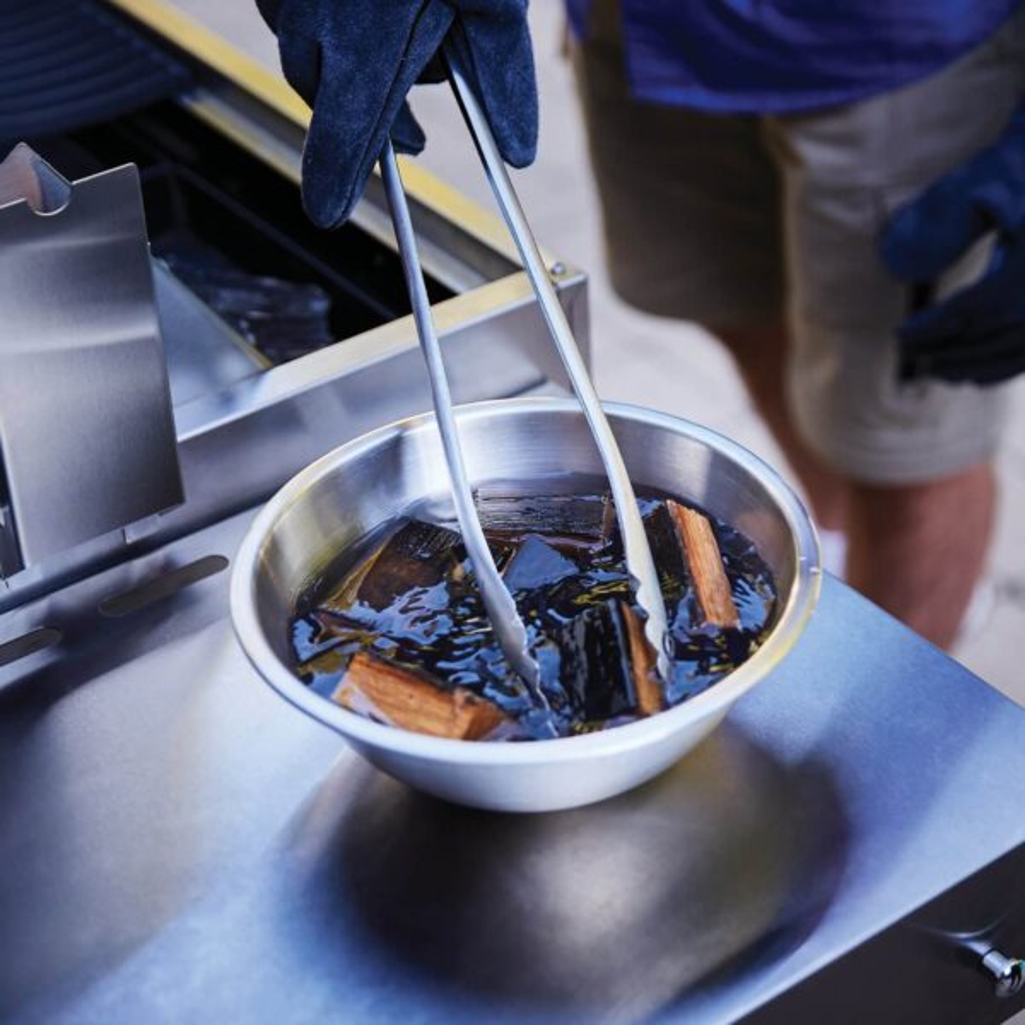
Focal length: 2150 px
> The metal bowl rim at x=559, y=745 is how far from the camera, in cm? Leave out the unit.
91.4
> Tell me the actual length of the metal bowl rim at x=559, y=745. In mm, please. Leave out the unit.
253
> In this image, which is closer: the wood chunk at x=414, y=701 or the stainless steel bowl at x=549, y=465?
wood chunk
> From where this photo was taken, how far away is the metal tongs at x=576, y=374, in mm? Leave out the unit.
1039
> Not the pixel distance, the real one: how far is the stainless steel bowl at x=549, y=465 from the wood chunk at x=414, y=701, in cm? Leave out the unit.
19.4
